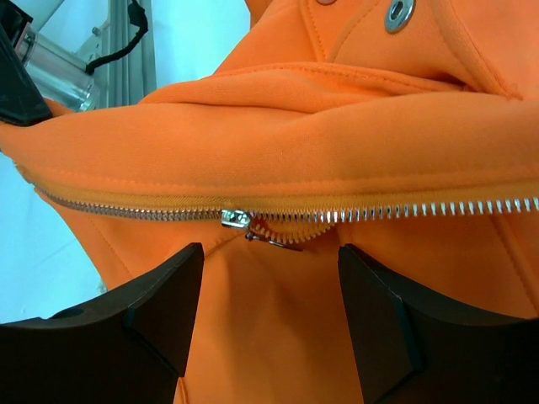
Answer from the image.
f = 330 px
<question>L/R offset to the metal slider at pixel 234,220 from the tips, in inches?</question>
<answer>Left 0.5 in.</answer>
